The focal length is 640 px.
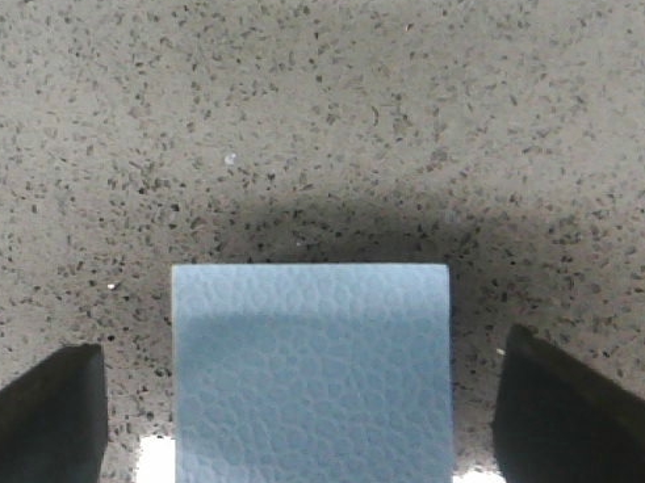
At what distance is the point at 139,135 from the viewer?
20.2cm

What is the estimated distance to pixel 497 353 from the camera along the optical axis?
7.74 inches

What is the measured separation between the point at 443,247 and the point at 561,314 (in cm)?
4.0

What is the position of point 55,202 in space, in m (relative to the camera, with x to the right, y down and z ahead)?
(-0.084, -0.012, 0.200)

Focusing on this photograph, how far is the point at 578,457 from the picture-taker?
88 mm

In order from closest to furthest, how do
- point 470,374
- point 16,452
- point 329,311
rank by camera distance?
point 16,452 → point 329,311 → point 470,374

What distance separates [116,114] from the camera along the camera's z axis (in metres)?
0.20

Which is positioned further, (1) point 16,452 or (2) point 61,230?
(2) point 61,230

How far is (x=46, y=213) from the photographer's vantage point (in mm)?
200

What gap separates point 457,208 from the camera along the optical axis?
200 mm

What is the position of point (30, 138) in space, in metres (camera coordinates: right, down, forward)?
(-0.093, -0.033, 0.202)

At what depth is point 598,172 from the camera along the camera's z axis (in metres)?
0.20

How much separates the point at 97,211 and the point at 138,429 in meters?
0.07

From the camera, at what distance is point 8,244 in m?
0.20

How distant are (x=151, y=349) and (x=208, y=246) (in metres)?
0.04

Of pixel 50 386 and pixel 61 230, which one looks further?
pixel 61 230

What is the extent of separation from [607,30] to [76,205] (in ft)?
0.57

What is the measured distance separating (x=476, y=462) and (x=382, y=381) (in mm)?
76

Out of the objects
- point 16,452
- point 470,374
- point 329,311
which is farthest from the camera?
point 470,374

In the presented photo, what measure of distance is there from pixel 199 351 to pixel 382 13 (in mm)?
127

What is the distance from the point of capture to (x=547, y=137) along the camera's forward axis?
0.20m

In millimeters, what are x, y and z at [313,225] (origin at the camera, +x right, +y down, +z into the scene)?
(-3, -5, 199)

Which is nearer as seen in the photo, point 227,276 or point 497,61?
point 227,276
